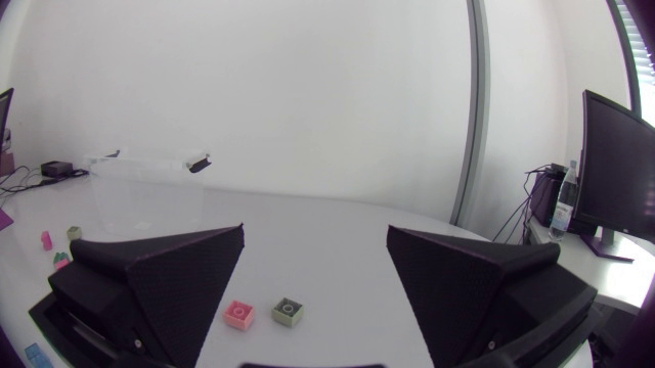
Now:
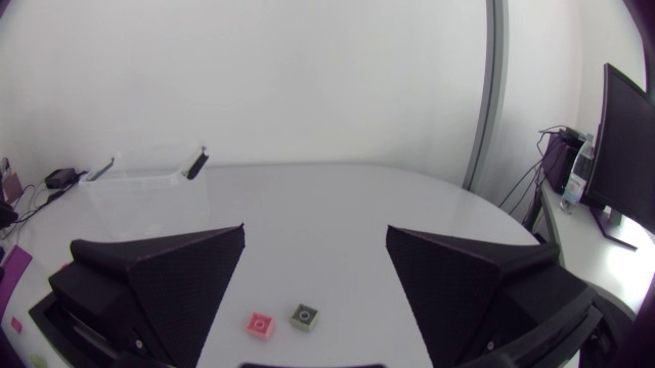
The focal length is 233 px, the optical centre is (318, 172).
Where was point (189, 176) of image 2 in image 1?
[192, 169]
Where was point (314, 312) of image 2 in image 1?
[299, 306]
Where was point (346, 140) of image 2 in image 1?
[338, 177]
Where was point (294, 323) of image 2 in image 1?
[276, 314]
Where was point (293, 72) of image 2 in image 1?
[295, 108]
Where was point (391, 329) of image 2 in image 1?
[382, 329]
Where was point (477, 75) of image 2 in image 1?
[463, 121]
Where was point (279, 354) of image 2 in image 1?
[259, 345]
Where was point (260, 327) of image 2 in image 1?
[239, 315]
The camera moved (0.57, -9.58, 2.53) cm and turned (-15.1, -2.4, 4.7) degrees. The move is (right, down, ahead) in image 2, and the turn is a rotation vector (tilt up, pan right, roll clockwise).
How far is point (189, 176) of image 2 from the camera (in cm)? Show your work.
Same point in image 1: (192, 169)
Lens distortion: too large to triangulate
Estimated depth ~ 35.2 cm
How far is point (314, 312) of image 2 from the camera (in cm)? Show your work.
Same point in image 1: (299, 306)
Lens distortion: too large to triangulate
Estimated depth ~ 28.6 cm
